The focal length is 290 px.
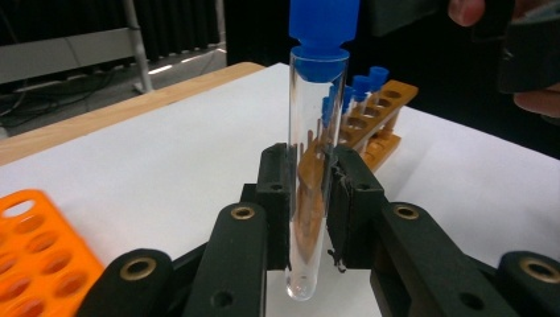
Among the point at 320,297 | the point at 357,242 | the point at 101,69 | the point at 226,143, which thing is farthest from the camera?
the point at 101,69

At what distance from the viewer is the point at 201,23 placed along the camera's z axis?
93.72 inches

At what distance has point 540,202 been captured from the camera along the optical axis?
32.6 centimetres

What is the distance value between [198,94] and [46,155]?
0.228 metres

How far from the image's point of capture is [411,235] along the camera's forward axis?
0.063 m

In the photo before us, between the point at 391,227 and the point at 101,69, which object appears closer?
the point at 391,227

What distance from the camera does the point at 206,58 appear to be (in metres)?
2.370

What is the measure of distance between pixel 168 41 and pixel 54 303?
243.3cm

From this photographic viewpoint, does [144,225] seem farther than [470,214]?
No

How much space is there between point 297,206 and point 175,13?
249.3cm

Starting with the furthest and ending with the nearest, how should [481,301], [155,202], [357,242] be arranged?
[155,202], [357,242], [481,301]

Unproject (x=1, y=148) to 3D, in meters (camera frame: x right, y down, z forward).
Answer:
(-0.359, -0.013, 0.367)

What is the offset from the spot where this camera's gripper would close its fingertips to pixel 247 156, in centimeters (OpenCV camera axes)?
(-5.0, -0.5, 24.5)

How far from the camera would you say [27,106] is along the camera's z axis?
5.224 ft

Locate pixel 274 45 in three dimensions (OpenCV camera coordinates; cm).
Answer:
(-2.9, -53.2, 134.2)

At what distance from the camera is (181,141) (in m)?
0.371

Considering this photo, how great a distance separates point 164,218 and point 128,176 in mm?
80

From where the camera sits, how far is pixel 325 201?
0.289 feet

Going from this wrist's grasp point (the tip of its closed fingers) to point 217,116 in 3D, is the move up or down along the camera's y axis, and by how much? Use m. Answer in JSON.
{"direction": "up", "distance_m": 0.065}

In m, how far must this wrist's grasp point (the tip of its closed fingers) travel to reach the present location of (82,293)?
0.156

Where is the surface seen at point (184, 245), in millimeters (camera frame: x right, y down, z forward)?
(-84, 75, 251)

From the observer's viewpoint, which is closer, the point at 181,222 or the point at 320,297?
the point at 320,297

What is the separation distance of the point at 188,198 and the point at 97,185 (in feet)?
0.326

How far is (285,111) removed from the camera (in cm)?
45.6

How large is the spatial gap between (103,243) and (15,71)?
5.099 feet

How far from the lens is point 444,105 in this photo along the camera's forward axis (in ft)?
2.855

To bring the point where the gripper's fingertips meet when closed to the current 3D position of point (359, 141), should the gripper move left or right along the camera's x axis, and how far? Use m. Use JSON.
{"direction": "right", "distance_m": 0.059}
